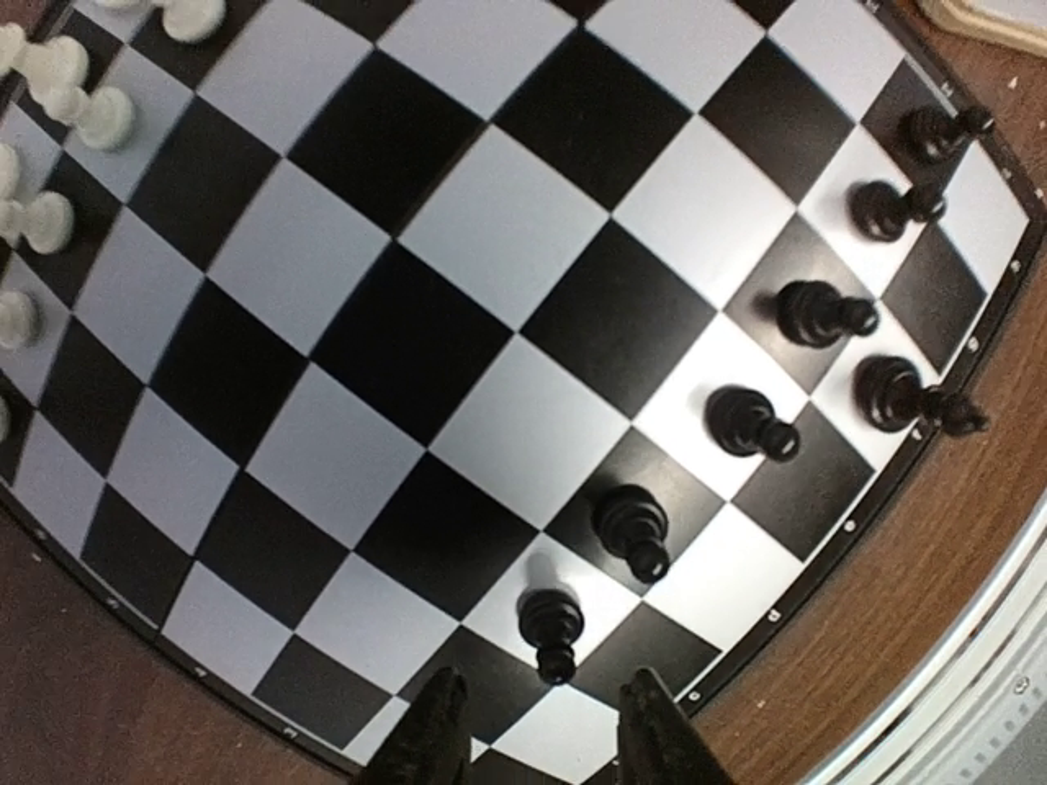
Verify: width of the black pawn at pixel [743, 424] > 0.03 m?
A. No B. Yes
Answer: A.
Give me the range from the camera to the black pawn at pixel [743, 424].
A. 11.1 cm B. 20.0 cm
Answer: A.
